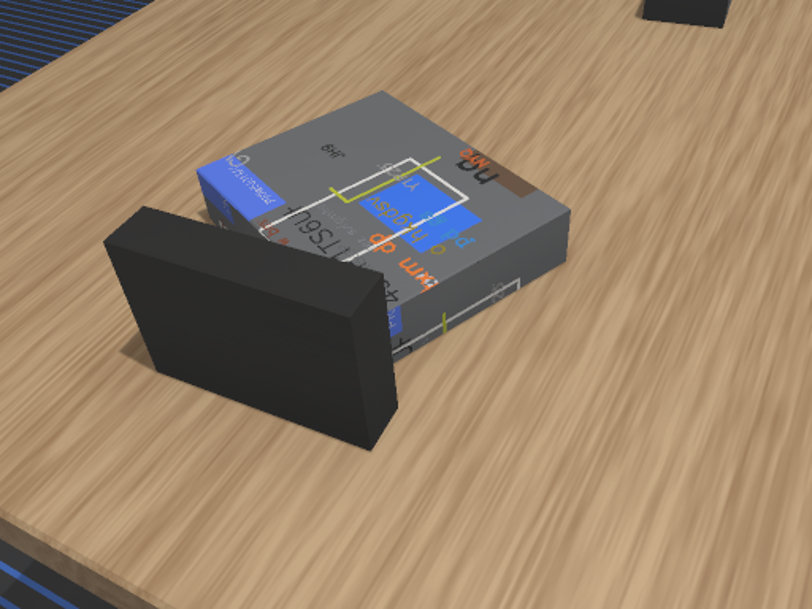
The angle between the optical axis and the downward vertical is 46°.
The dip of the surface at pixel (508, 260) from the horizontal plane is 90°.
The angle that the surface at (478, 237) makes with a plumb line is 90°.
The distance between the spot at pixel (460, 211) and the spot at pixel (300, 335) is 10 cm.
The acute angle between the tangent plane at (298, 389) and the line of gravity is 0°.
